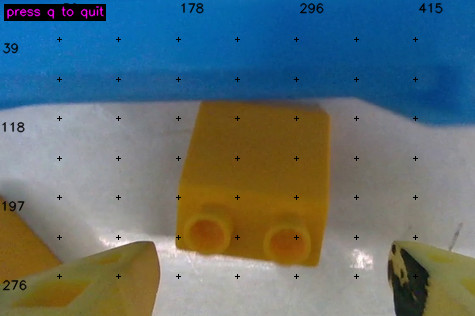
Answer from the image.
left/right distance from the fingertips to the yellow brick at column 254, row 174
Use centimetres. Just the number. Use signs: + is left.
0.4
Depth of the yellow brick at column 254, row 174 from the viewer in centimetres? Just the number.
7.3
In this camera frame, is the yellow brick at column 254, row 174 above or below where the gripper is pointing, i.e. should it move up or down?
up
